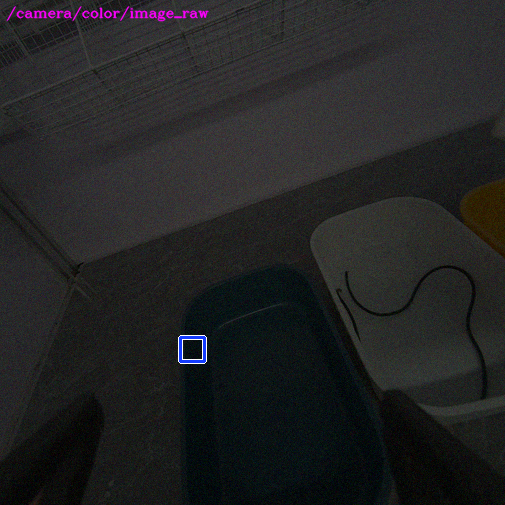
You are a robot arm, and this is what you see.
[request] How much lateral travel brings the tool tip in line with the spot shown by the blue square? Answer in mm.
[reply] left: 46
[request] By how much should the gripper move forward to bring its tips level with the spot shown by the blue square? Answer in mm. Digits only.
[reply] 190
